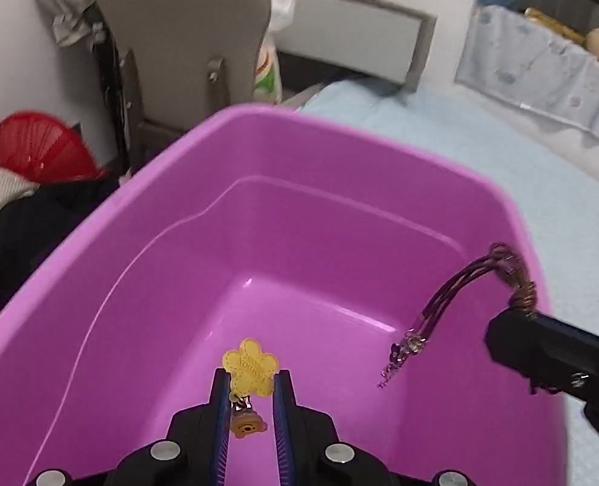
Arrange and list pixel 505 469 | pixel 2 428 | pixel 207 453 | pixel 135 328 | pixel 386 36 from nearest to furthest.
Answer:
pixel 207 453
pixel 2 428
pixel 505 469
pixel 135 328
pixel 386 36

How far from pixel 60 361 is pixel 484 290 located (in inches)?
10.79

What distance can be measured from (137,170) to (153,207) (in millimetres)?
891

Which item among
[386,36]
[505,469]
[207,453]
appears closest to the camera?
[207,453]

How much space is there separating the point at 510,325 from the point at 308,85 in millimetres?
1005

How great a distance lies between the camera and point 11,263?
508 mm

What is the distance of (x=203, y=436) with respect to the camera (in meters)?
0.080

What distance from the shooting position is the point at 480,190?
27.9 cm

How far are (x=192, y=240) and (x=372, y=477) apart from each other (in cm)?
23.2

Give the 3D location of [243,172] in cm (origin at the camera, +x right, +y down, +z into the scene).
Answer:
(-4.8, -6.2, 31.8)

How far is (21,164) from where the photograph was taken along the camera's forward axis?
722 mm

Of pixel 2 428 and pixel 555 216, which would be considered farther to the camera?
pixel 555 216

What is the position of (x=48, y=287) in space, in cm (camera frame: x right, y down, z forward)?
(-10.8, 1.7, 13.3)

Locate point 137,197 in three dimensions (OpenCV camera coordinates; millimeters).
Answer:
(-87, -27, 188)

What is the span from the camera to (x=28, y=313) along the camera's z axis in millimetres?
121

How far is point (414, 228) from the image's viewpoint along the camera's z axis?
319mm

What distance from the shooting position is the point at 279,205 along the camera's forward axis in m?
0.342

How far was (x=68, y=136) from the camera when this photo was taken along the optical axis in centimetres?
73.9

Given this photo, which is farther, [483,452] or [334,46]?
[334,46]

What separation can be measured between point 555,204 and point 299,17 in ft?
2.528

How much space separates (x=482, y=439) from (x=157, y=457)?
0.194 metres

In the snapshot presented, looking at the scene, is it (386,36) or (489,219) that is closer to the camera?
(489,219)

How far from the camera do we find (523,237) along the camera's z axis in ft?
0.755
